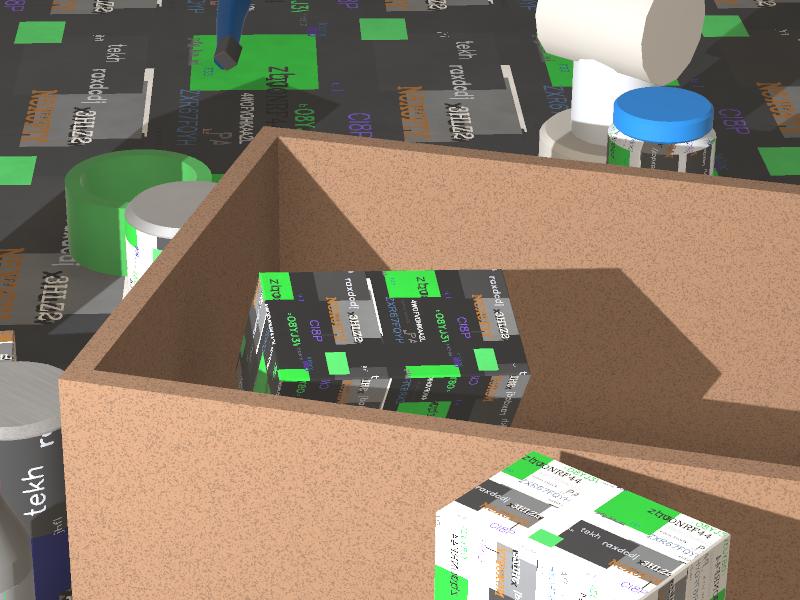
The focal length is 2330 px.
Seen from the camera, pixel column 161, row 403 lies at a depth of 1.017 m.
Seen from the camera, pixel column 578, row 309 lies at a depth of 1.272 m.
Seen from the camera, pixel column 213, row 302 lies at a depth of 1.195 m.
Seen from the camera, the box at column 388, row 342 lies at a depth of 1.119 m.
